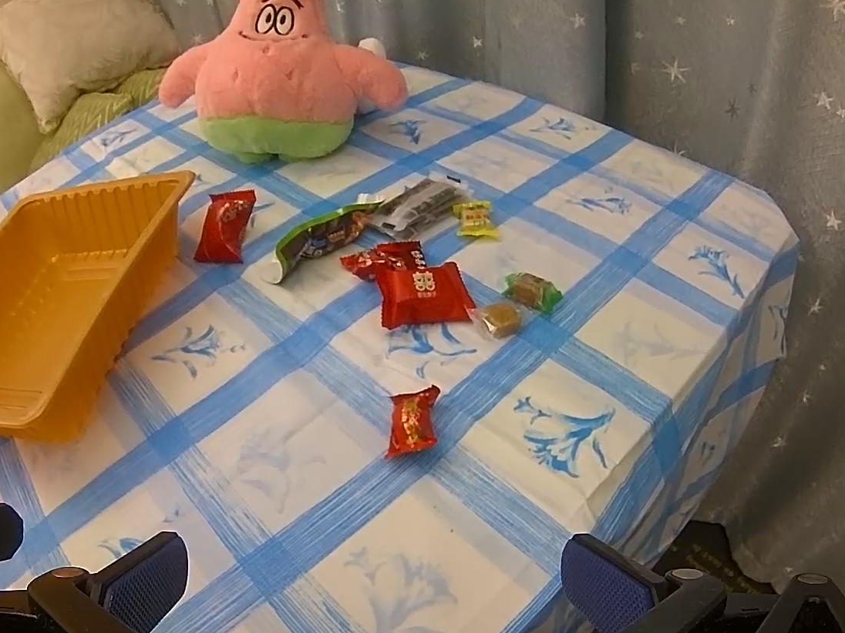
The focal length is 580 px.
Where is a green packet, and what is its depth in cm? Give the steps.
Location: (326, 234)
Endpoints: (260, 269), (380, 202)
Span in pixels = √((380 − 260)² + (269 − 202)²) = 137 px
Physical span ≈ 11.0 cm
Distance from the camera = focal length × physical span ÷ span in pixels = 580 × 11.0 ÷ 137 = 46.6 cm
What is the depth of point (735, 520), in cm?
89.8
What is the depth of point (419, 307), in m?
0.370
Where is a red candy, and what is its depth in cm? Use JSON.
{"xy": [412, 407], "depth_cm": 32.2}
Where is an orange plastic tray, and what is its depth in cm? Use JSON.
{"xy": [13, 356], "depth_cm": 43.0}
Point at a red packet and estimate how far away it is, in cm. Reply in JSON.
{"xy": [227, 216], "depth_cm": 44.5}
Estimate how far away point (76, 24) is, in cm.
104.9
